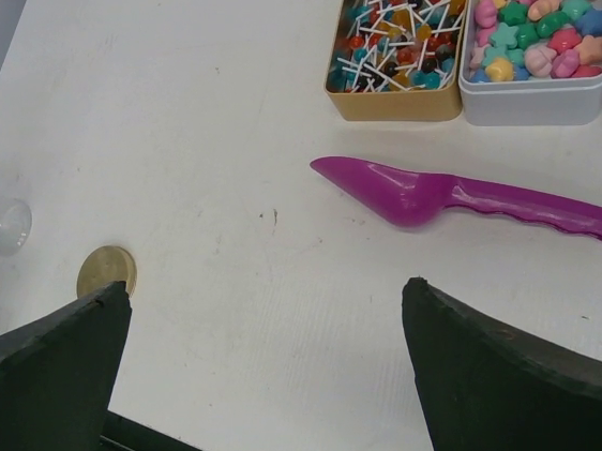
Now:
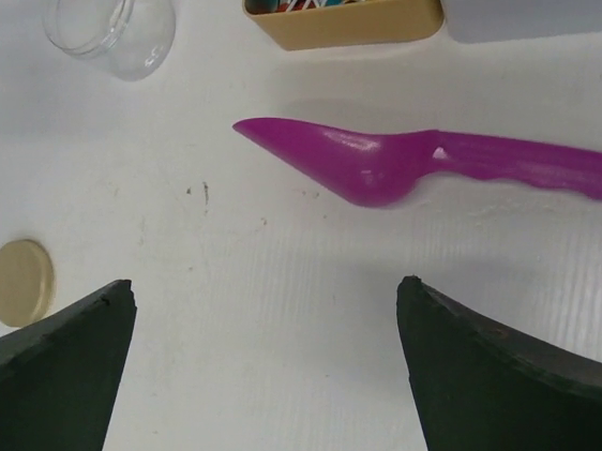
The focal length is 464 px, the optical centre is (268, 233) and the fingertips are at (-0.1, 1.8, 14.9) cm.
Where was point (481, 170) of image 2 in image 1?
[484, 204]
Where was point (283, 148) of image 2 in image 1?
[343, 179]
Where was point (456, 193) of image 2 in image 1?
[466, 224]
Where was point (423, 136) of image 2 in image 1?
[444, 177]
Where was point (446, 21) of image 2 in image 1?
[464, 110]
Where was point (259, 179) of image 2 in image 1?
[318, 208]
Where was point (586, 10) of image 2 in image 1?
[556, 109]
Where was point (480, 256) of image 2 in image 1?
[482, 270]
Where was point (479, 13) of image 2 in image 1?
[487, 106]
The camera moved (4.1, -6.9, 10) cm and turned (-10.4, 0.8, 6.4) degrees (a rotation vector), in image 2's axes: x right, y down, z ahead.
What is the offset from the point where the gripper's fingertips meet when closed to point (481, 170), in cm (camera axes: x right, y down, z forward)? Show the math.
Match in image 1: (484, 204)
Lens distortion: small
Without the rotation = (484, 204) rotated by (10.4, -0.8, -6.4) degrees = (474, 94)
Parallax in y = 94 - 170 = -76 px
Pixels from centre = 94 - 233 = -139 px
Depth = (focal length × move down - pixels from centre × move ahead) / parallax = (464 × (-6.9) - (-139) × 10) / (-76) = (-3201.6 - (-1390)) / (-76) = -1811.6 / (-76) = 23.8 cm
Right of the camera = (x - centre x) × depth / focal length = (481 - 268) × 23.8 / 464 = 10.9 cm
Down from the camera = (y - centre y) × depth / focal length = (170 - 233) × 23.8 / 464 = -3.2 cm
From the fingertips = (right, down, depth) - fingertips = (10.9, -3.2, 23.8) - (-0.1, 1.8, 14.9) = (11.0, -5.0, 8.9) cm
Between the fingers? no
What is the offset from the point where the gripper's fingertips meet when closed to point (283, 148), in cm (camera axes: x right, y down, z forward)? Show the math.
Match in image 1: (343, 179)
Lens distortion: small
Without the rotation = (343, 179) rotated by (10.4, -0.8, -6.4) degrees = (328, 83)
Parallax in y = 83 - 148 = -65 px
Pixels from centre = 83 - 233 = -150 px
Depth = (focal length × move down - pixels from centre × move ahead) / parallax = (464 × (-6.9) - (-150) × 10) / (-65) = (-3201.6 - (-1500)) / (-65) = -1701.6 / (-65) = 26.2 cm
Right of the camera = (x - centre x) × depth / focal length = (283 - 268) × 26.2 / 464 = 0.8 cm
Down from the camera = (y - centre y) × depth / focal length = (148 - 233) × 26.2 / 464 = -4.8 cm
From the fingertips = (right, down, depth) - fingertips = (0.8, -4.8, 26.2) - (-0.1, 1.8, 14.9) = (0.9, -6.6, 11.3) cm
Between the fingers? no
